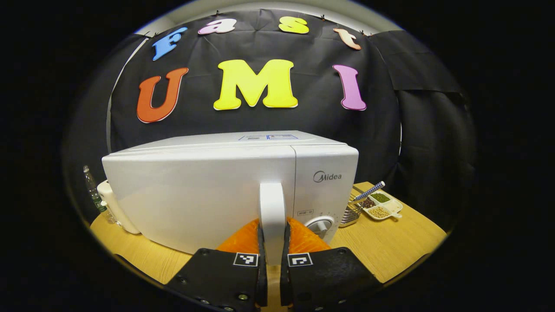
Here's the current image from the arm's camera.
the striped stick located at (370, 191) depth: 25.0 centimeters
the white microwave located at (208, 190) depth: 11.6 centimeters
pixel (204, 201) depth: 11.9 centimeters
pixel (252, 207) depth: 12.5 centimeters
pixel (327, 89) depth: 53.1 centimeters
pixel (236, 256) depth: 6.1 centimeters
